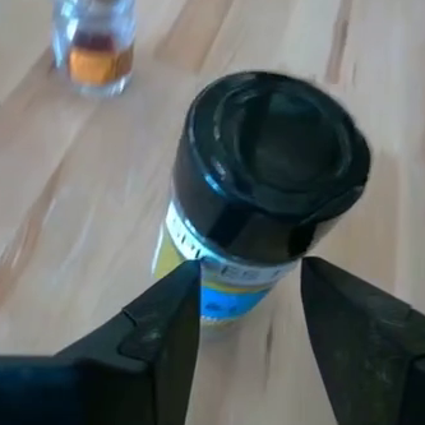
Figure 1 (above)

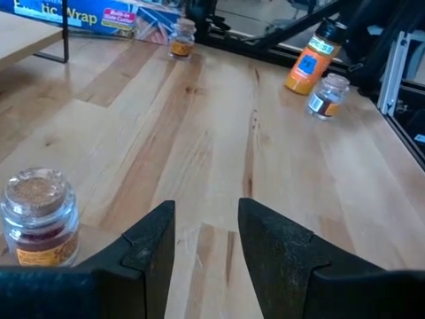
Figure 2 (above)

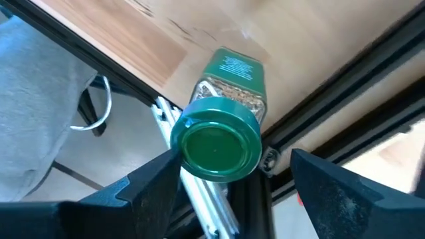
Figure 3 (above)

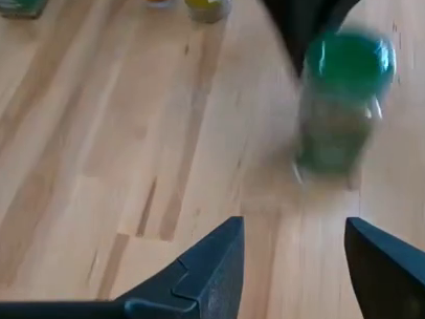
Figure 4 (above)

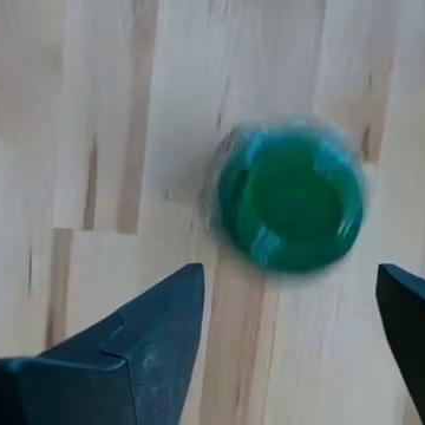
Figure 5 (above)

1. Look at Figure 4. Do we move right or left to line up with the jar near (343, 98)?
Right.
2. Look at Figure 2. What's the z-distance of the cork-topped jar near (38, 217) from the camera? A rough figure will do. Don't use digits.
Fifteen centimetres.
